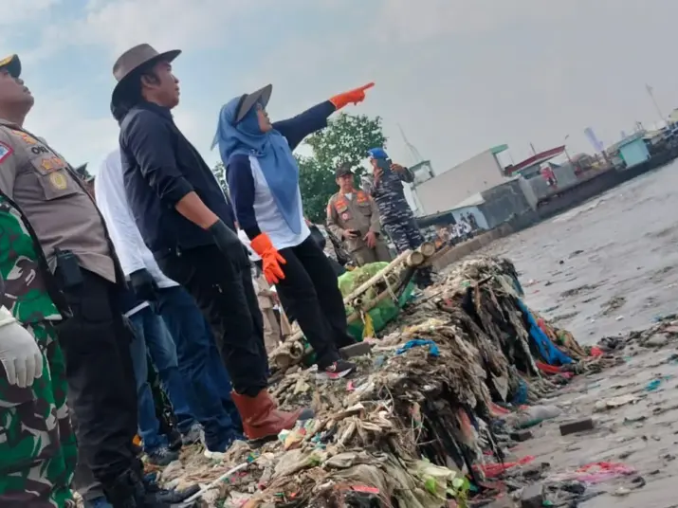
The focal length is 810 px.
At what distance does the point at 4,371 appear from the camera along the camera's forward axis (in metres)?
2.14

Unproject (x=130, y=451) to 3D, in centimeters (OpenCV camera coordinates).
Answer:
(-75, 71, 292)

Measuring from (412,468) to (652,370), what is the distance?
122 inches

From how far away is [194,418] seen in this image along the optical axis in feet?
15.0

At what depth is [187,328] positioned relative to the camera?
4228 millimetres

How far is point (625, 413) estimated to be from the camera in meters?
4.52

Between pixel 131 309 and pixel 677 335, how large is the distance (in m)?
3.95

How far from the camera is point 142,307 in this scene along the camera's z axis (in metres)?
4.72

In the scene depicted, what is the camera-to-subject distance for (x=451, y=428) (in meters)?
3.75

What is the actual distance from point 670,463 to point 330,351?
6.28 ft

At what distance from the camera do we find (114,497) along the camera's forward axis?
2849mm

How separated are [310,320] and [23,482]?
8.35 feet

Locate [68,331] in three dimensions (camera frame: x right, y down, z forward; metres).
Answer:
(-0.92, 0.26, 2.78)

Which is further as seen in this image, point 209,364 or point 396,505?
point 209,364

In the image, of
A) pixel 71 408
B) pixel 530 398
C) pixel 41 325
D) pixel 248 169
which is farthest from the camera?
pixel 530 398

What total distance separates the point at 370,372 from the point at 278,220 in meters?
1.07

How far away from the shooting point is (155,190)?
3.73 metres

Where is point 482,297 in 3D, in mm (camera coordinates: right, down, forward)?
(1179, 355, 6709)

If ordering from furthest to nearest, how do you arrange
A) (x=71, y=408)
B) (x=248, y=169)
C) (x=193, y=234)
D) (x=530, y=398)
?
(x=530, y=398) > (x=248, y=169) > (x=193, y=234) > (x=71, y=408)

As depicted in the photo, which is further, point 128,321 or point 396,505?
point 128,321

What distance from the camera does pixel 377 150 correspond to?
30.7 ft

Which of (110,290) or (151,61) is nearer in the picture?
(110,290)

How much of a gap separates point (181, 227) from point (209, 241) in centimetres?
14
